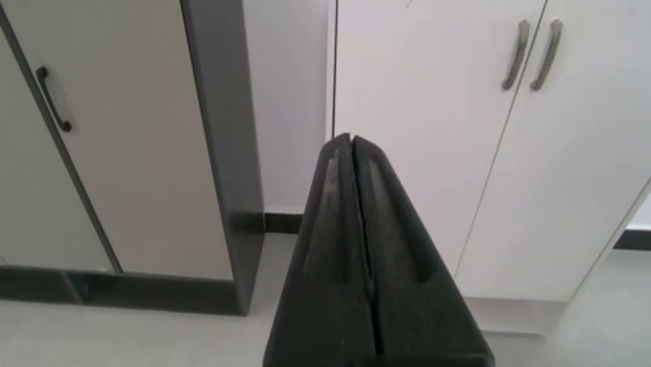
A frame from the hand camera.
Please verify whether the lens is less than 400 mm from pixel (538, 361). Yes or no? no
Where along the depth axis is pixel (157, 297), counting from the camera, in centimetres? It's 96 cm away.
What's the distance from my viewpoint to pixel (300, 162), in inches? Somewhere near 40 in.
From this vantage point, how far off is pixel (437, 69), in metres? Roughly 0.56 m.
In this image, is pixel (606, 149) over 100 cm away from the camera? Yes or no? no
